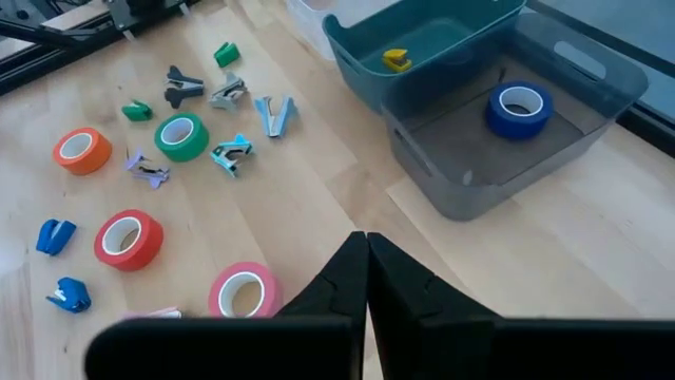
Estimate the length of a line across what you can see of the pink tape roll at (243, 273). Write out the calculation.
Real size ~ 6.6 cm
Edge pixels: (211, 289), (281, 289)
Size in pixels = 281 - 211 = 70 px
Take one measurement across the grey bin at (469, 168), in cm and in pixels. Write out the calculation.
Real size ~ 15.4 cm
Edge pixels: (474, 39), (552, 170)
Size in pixels = sqrt((552 - 474)**2 + (170 - 39)**2) = 152 px
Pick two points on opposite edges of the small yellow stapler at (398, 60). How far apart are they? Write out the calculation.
Real size ~ 3.5 cm
Edge pixels: (383, 60), (410, 60)
Size in pixels = 410 - 383 = 27 px
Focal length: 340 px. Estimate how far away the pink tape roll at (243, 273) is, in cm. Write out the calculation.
Depth = focal length * real size / size in pixels = 340 * 6.6 / 70 = 32.1 cm
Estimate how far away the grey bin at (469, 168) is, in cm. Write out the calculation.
Depth = focal length * real size / size in pixels = 340 * 15.4 / 152 = 34.4 cm
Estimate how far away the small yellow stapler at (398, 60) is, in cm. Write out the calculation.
Depth = focal length * real size / size in pixels = 340 * 3.5 / 27 = 44.1 cm
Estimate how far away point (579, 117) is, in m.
0.362
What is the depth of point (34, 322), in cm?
35.0
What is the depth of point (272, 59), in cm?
50.8
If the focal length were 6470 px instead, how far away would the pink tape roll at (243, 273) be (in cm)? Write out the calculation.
Depth = focal length * real size / size in pixels = 6470 * 6.6 / 70 = 610.0 cm
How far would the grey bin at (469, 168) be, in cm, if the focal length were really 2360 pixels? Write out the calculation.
Depth = focal length * real size / size in pixels = 2360 * 15.4 / 152 = 239.1 cm
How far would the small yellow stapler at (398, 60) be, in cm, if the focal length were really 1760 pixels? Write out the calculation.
Depth = focal length * real size / size in pixels = 1760 * 3.5 / 27 = 228.1 cm
